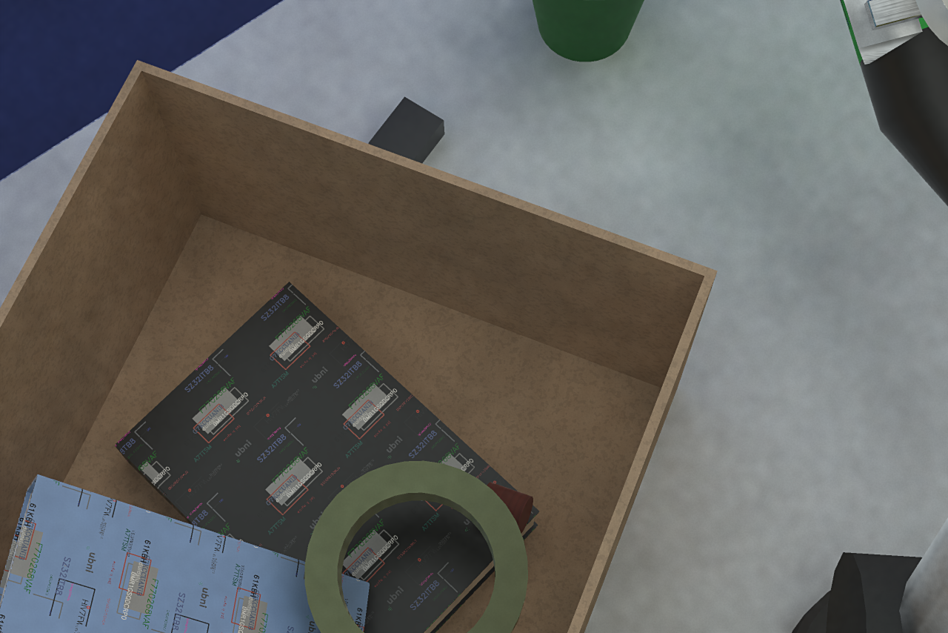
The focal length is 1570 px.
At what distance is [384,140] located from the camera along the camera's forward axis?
0.921m

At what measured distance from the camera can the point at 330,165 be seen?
78.0 cm

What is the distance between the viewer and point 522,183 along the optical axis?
3.051 ft

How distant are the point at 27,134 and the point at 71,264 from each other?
0.431m

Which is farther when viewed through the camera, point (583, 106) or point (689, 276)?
point (583, 106)

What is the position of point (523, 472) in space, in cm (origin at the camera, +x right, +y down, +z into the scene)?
(2.7, 8.6, 86.3)

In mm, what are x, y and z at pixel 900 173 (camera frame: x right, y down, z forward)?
(253, -85, 929)

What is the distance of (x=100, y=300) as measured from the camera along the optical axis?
2.695 feet

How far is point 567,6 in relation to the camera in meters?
0.886

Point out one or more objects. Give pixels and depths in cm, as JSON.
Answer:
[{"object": "block", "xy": [409, 131], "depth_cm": 92.3}]

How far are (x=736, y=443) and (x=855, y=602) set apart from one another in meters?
0.187

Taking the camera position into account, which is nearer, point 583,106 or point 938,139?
point 938,139

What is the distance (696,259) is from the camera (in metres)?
0.911

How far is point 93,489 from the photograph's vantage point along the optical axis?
2.831 feet

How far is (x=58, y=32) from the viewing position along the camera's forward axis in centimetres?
109.2

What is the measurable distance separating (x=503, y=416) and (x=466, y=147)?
17.1 centimetres

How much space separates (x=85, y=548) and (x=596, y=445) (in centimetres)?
28.8

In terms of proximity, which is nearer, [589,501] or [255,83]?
[589,501]
